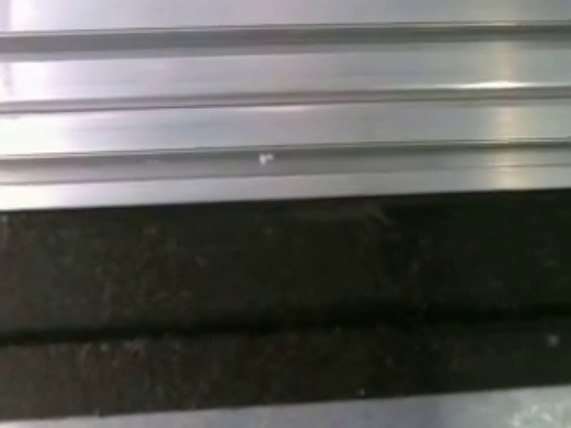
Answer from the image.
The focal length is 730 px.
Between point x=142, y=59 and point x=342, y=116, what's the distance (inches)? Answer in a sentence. The distance separating point x=142, y=59 and point x=342, y=116 is roughly 2.6 inches.
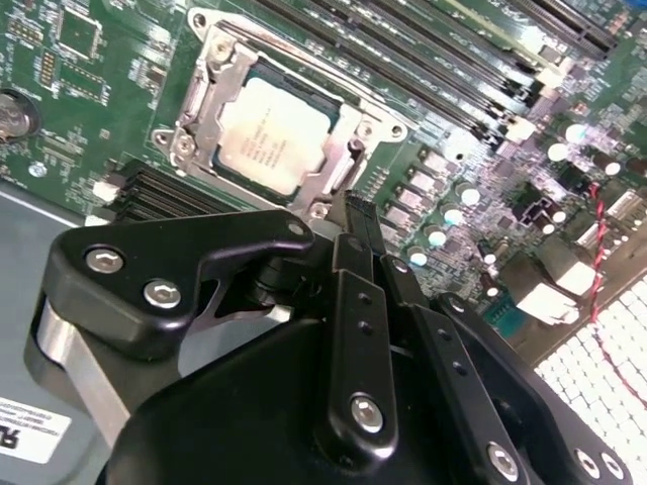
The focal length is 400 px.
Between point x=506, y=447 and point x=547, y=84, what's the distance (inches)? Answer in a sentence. The distance separating point x=506, y=447 and point x=547, y=84 is roughly 5.4 inches.
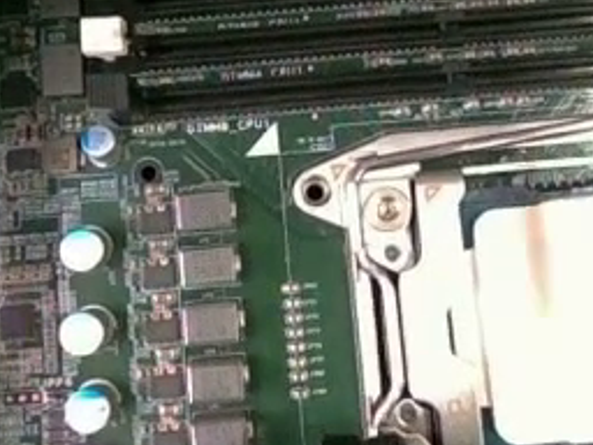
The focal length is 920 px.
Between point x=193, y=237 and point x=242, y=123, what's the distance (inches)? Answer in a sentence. The distance separating point x=193, y=237 and point x=242, y=123 is roughly 0.9 inches.
